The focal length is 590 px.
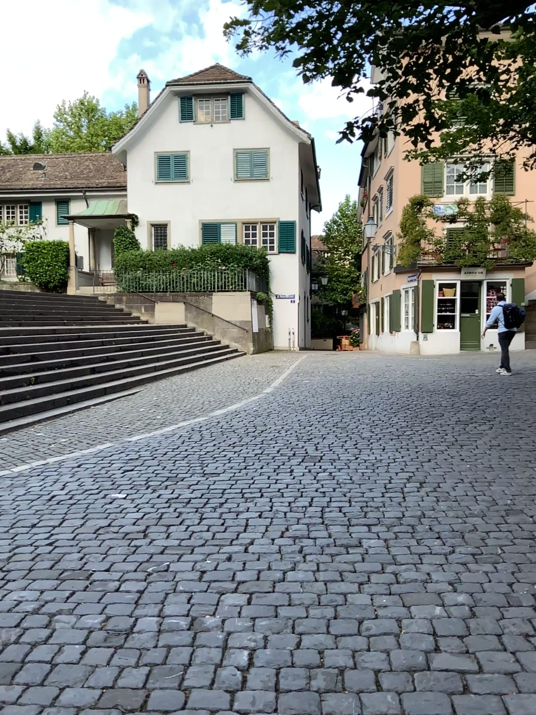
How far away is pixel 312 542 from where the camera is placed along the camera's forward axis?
3.70 m

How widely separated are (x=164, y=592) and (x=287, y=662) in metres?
0.89

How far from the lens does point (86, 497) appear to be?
15.4ft

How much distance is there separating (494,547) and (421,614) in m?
0.94

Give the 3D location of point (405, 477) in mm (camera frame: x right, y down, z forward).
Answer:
(1125, 1013, 4918)

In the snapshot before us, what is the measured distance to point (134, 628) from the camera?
107 inches

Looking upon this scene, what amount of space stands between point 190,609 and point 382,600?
95cm

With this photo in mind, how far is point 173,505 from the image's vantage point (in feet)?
14.6

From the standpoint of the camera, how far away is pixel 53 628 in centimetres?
275

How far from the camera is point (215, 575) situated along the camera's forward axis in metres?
3.25

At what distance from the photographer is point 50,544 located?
374 cm

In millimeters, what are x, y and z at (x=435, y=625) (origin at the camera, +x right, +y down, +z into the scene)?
(753, 1222, 2682)

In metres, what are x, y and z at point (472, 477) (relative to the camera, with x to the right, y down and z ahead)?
(1.64, 0.99, 4.81)

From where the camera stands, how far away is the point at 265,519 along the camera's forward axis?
4.11m

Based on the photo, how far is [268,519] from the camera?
13.5ft
